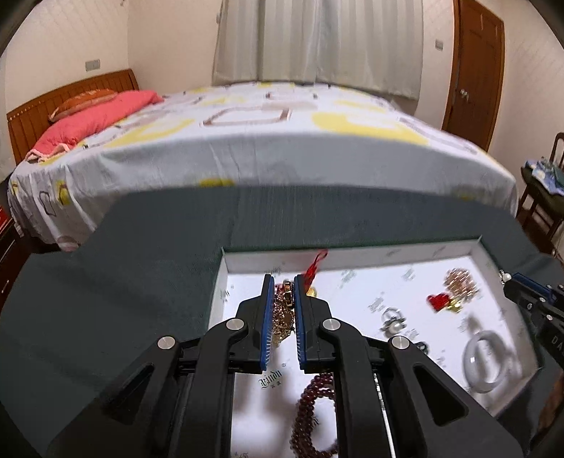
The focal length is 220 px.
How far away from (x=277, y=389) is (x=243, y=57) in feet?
6.011

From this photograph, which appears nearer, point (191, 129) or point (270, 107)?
point (191, 129)

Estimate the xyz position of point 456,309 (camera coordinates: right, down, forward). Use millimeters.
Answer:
(188, 87, 172)

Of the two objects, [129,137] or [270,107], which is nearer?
[129,137]

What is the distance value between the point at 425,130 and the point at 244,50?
1451mm

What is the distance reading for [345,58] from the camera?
4.028ft

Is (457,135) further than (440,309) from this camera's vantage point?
Yes

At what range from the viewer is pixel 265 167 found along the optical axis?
39.7 cm

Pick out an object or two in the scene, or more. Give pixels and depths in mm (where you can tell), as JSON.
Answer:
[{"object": "white bangle", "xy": [486, 359]}, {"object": "dark green tablecloth", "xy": [139, 282], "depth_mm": 202}, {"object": "pink pillow", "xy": [93, 117]}, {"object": "gold chain necklace", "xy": [282, 314]}, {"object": "red tassel charm", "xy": [312, 268], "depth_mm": 208}, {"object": "bed", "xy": [247, 138], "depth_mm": 384}]

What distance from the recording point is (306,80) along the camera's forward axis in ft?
4.489

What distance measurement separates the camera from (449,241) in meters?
0.212

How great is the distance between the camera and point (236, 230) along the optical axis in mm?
301

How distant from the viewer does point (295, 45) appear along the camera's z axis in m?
1.197

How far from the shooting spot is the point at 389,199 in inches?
14.15

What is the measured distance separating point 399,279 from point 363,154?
25.5cm

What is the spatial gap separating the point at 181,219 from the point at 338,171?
0.282 meters

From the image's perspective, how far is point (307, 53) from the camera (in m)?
1.219

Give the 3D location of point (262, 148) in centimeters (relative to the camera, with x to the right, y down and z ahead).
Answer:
(-3.6, -14.7, 38.6)
